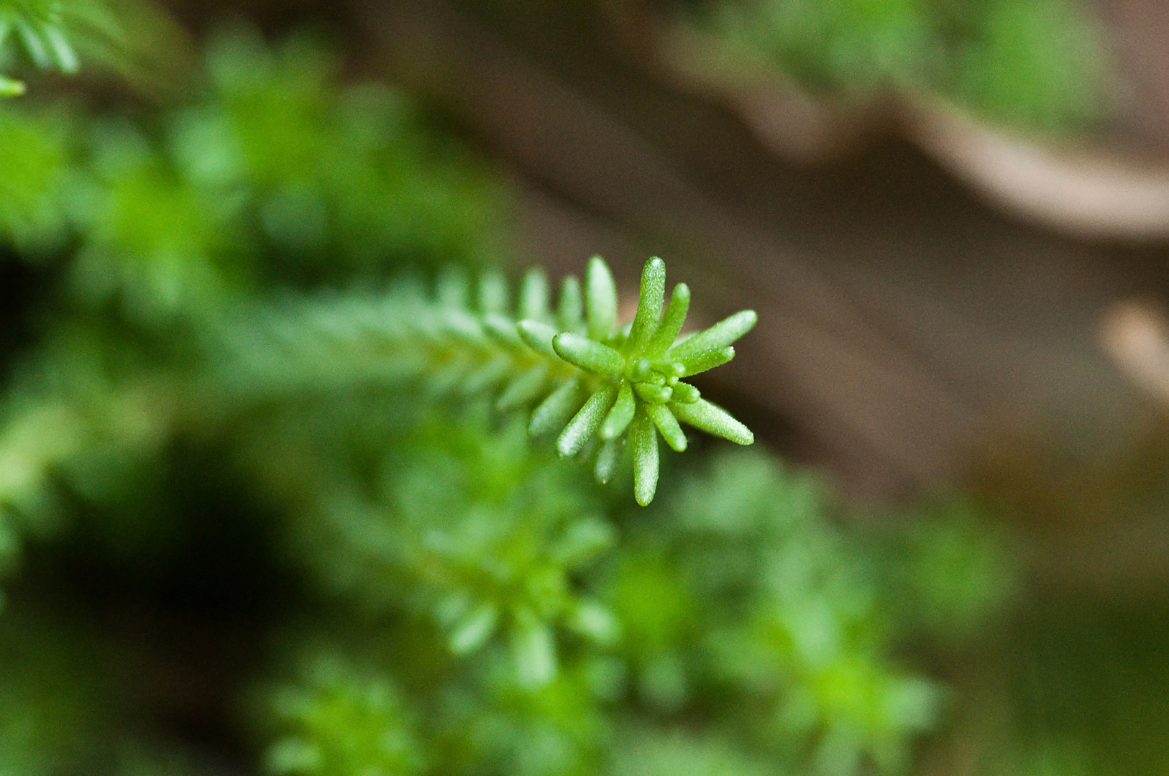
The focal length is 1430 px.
Q: From this vantage point, how far off is the pointed leaf at x=644, y=458?
A: About 7.7 centimetres.
